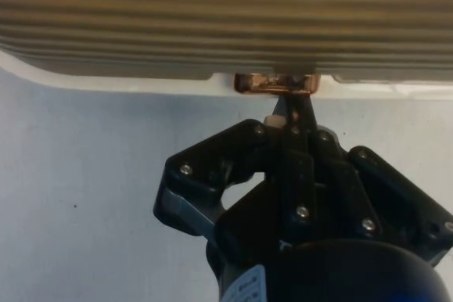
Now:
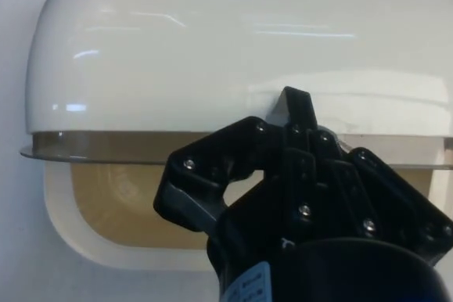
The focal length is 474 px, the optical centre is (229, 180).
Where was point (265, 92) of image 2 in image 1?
out of view
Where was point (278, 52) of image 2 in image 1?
out of view
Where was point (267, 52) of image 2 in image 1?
out of view
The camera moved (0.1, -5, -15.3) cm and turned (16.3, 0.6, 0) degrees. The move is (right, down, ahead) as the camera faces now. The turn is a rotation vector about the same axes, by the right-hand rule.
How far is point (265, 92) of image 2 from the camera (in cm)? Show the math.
Same point in image 1: out of view, so can't triangulate
Estimated depth ≈ 28.6 cm
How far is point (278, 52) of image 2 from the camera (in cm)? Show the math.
Same point in image 1: out of view, so can't triangulate
Estimated depth ≈ 28.5 cm
